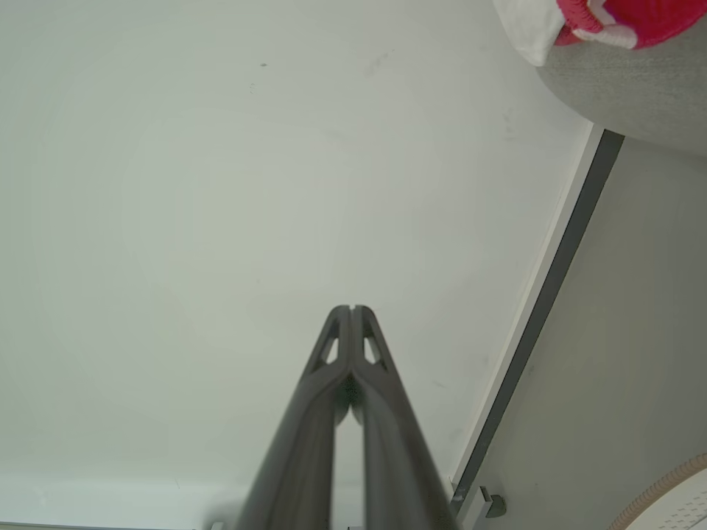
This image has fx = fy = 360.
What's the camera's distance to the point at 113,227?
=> 62.4 centimeters
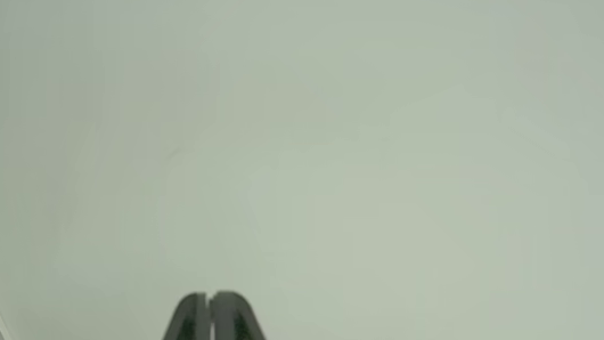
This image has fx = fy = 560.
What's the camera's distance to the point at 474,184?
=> 69.2 centimeters
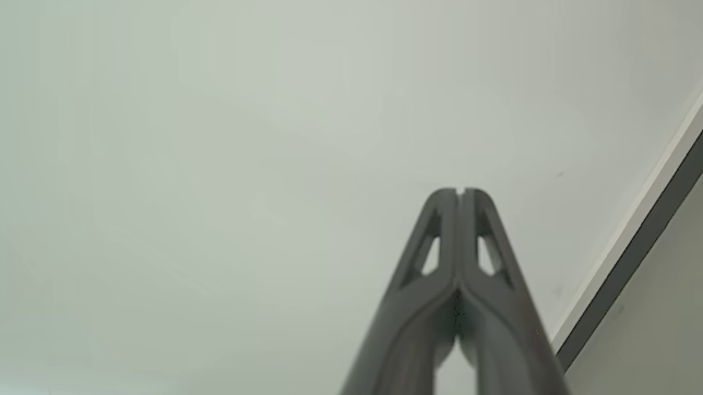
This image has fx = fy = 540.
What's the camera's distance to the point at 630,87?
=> 60.9 centimeters
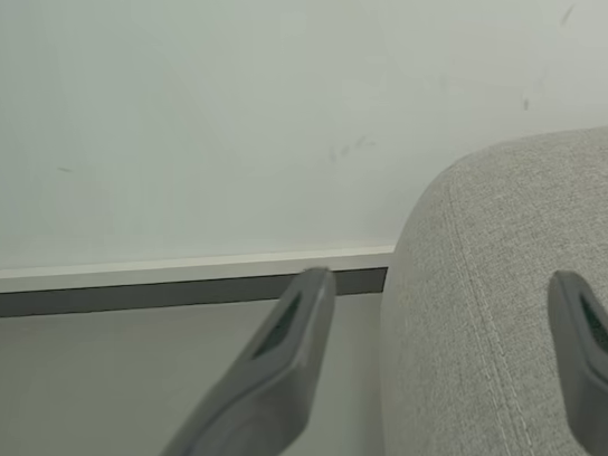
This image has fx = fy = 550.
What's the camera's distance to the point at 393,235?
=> 65.8 centimeters
